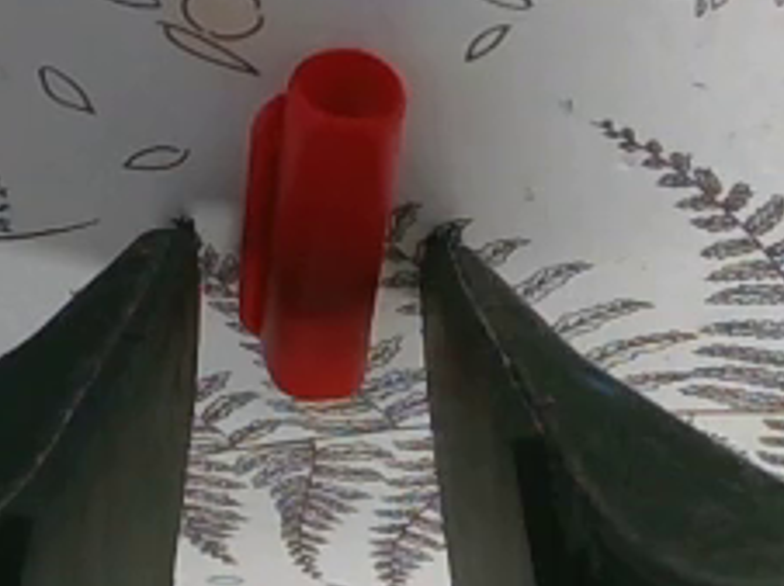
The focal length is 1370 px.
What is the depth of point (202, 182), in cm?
14.3
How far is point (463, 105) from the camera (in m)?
0.133
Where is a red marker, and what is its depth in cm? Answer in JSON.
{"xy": [331, 133], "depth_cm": 12.5}
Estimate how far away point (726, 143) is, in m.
0.135
